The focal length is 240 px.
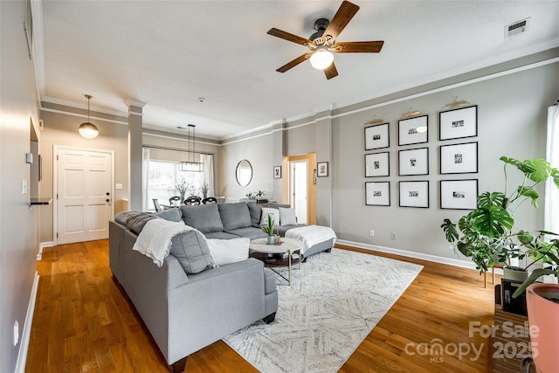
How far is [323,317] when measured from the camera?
2268mm

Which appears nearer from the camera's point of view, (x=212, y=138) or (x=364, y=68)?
(x=364, y=68)

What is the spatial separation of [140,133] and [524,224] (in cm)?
652

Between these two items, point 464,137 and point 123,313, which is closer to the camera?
point 123,313

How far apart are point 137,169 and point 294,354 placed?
4.59m

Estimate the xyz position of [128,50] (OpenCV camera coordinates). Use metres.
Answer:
(-1.91, -1.73, 3.03)

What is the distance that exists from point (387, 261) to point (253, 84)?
3692 millimetres

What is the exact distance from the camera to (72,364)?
1677 mm

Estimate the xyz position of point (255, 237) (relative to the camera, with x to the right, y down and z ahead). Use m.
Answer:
(-0.40, 0.84, 3.96)

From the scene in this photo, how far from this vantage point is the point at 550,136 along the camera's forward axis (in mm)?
2832

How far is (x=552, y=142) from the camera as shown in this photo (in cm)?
282

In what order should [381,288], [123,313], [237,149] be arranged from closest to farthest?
1. [123,313]
2. [381,288]
3. [237,149]

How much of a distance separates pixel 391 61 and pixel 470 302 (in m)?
3.12

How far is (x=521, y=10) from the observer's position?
2377 millimetres

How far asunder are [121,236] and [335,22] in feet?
10.1

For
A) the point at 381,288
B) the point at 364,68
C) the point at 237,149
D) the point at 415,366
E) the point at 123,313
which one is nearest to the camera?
the point at 415,366

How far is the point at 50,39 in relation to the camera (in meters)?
2.82

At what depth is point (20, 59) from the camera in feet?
5.80

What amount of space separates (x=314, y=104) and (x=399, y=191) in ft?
8.11

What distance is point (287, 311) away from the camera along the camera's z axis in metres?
2.36

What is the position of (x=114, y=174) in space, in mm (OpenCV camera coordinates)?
(-3786, -281, 5484)

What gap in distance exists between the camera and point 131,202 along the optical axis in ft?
15.5

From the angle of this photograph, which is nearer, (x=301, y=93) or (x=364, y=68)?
(x=364, y=68)
